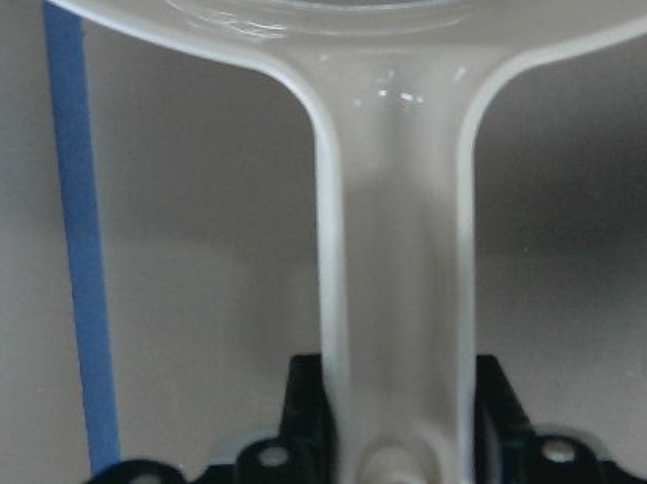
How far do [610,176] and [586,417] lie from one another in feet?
0.26

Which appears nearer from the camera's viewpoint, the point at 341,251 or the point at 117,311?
the point at 341,251

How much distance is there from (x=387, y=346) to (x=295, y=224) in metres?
0.08

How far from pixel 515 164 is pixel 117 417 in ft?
0.48

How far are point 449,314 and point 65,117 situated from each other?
0.13 meters

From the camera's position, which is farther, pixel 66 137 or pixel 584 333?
pixel 584 333

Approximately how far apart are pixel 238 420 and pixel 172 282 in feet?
0.16

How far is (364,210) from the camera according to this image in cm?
14.1

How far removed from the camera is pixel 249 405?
22.7 cm

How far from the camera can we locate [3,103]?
0.665ft

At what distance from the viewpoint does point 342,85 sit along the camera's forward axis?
0.14 m

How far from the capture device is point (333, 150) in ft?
0.46

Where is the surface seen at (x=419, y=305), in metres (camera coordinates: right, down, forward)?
(0.019, 0.013, 0.142)

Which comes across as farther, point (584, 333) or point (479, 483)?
point (584, 333)

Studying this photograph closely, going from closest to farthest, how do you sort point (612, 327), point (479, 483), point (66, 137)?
point (479, 483)
point (66, 137)
point (612, 327)

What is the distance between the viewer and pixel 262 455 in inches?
4.25

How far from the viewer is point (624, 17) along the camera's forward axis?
13.6cm

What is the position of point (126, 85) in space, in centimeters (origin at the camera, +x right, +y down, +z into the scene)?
(-5.6, -4.5, 20.2)

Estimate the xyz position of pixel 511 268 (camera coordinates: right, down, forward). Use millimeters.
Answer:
(58, 8, 220)

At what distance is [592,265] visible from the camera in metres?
0.22

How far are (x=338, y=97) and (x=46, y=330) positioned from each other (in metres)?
0.13

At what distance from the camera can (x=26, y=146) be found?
0.21 meters

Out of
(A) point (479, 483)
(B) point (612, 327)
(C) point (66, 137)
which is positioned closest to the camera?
(A) point (479, 483)
